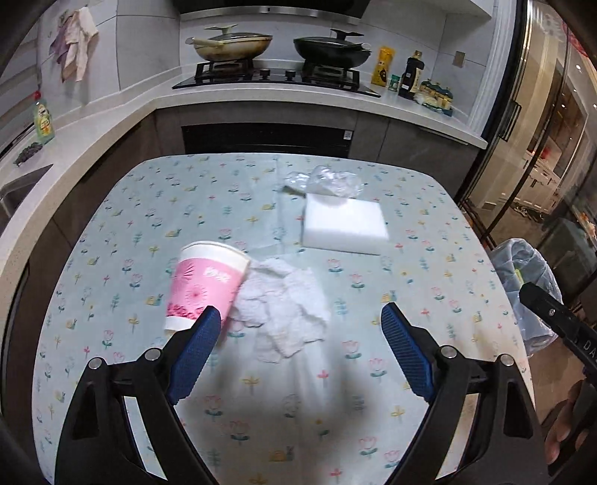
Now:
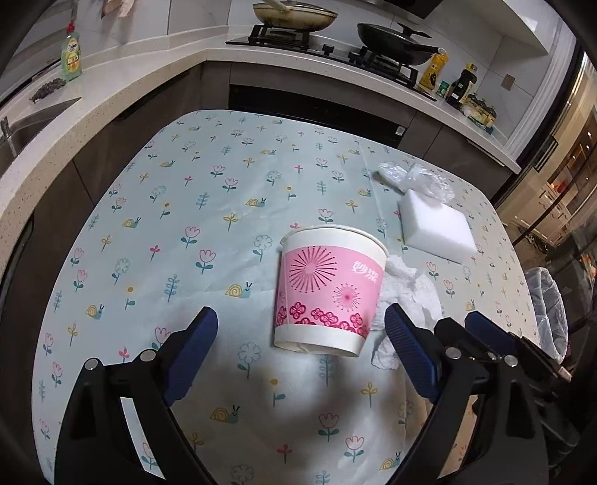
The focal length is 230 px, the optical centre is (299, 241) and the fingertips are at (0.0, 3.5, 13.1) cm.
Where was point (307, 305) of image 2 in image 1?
[173, 303]
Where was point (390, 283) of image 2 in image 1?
[255, 284]
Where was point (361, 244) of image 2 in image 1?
[218, 253]
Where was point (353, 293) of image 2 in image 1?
[201, 291]
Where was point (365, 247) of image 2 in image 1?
[221, 255]
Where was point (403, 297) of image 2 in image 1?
[268, 295]
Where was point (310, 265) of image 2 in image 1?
[179, 274]
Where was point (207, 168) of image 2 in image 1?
[143, 212]
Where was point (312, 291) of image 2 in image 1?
[176, 293]
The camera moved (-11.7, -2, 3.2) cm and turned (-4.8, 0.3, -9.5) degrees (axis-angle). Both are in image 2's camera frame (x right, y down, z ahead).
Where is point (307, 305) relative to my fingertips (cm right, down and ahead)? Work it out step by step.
Match in image 1: (173, 303)
Lens distortion: too large to triangulate
Estimated depth: about 13.7 cm
Right of the camera = (x - centre x) * depth / focal length = (307 - 299) * 13.7 / 230 = 0.5 cm
Down from the camera = (y - centre y) * depth / focal length = (305 - 241) * 13.7 / 230 = 3.8 cm
Offset = (right, down, depth) - fingertips = (0.5, 3.8, 13.7) - (0.0, 3.5, 13.1) = (0.5, 0.3, 0.6) cm
If I closed now, would that point be between the fingertips? maybe
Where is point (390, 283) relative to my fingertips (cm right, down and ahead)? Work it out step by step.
Match in image 1: (255, 284)
Lens distortion: small
With the camera's turn undone = (255, 284) rotated by (4.8, -0.3, 9.5) degrees = (249, 257)
Shift in x = 249 - 390 = -141 px
Pixels from centre = 249 - 299 = -50 px
Depth = (focal length * move right - pixels from centre * move ahead) / shift = (230 * (-11.7) - (-50) * 3.2) / (-141) = (-2691 - (-160)) / (-141) = -2531 / (-141) = 18.0 cm
Right of the camera: about 7.6 cm
Down from the camera: about 3.5 cm
Offset = (right, down, depth) - fingertips = (7.6, 3.5, 18.0) - (0.0, 3.5, 13.1) = (7.6, 0.0, 4.9) cm
If I closed now, would that point be between the fingertips? no
